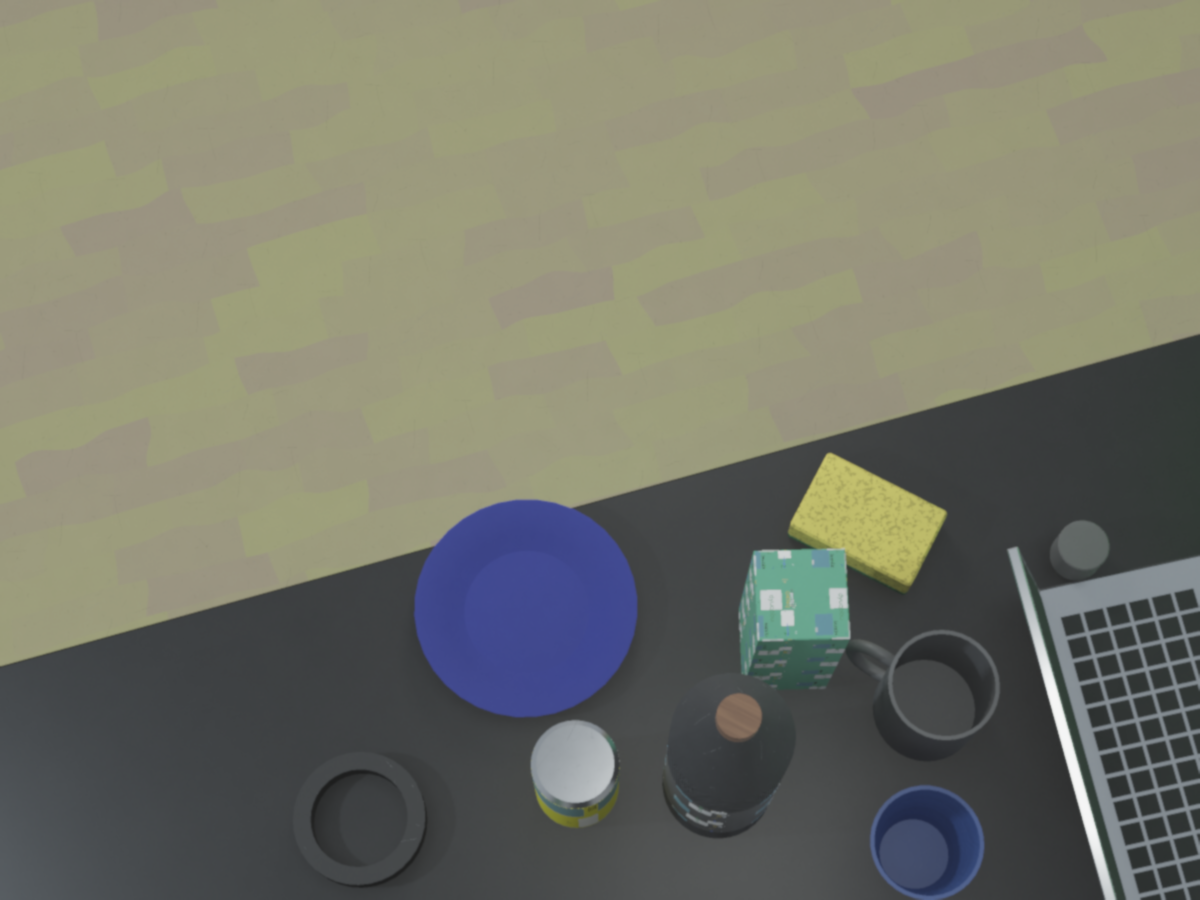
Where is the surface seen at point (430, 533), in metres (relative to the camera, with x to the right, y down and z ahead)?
(-0.209, 0.103, 2.812)

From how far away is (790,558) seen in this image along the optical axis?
1.659 metres

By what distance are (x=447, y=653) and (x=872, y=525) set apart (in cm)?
35.7

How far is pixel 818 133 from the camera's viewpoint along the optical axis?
2.963m

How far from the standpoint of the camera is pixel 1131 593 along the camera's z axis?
1.842 m

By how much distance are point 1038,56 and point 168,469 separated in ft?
4.094

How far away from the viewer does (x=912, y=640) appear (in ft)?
5.694

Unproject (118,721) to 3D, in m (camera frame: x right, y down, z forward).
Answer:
(-0.386, 0.218, 1.827)

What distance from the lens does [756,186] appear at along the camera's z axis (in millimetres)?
2942

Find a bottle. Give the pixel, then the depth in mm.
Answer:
(726, 754), 1542 mm

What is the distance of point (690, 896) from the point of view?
1786mm

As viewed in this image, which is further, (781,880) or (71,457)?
(71,457)

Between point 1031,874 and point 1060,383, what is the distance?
0.408 m

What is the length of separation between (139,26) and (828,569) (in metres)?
1.688

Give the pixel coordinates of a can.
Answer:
(576, 773)

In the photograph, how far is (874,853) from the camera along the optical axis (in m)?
1.715

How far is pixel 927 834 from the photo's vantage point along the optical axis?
5.890 feet

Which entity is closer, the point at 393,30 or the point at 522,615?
the point at 522,615

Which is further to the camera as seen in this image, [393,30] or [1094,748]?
[393,30]
